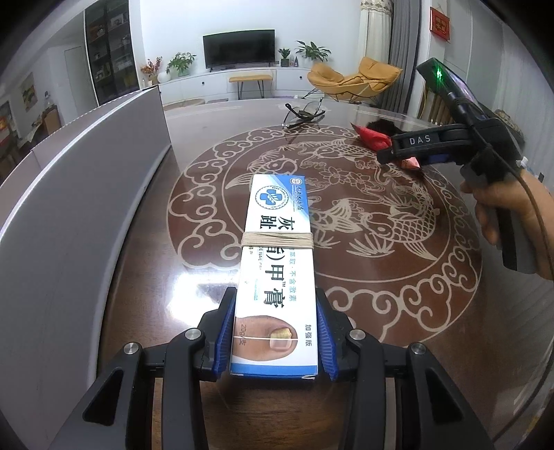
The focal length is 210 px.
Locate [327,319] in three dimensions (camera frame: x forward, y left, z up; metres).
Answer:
(0.087, -0.024, -0.035)

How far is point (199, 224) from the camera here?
170 mm

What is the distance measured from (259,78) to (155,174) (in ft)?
7.898

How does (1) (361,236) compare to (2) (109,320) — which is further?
(1) (361,236)

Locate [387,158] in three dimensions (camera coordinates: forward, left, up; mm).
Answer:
(204, -131, 93)

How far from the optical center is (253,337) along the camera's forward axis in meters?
0.093

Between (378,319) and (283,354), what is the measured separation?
70 mm

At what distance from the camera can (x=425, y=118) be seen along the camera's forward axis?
5.169 ft

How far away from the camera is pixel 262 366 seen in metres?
0.085

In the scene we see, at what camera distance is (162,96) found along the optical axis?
2.116 meters

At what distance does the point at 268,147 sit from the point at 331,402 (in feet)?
0.880

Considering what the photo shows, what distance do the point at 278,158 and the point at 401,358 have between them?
0.745 feet

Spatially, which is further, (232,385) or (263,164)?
(263,164)

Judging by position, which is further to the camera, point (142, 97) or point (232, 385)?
point (142, 97)

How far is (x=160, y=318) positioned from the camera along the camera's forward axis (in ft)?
0.389

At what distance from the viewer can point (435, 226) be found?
0.168 metres

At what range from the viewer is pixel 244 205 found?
0.601 feet
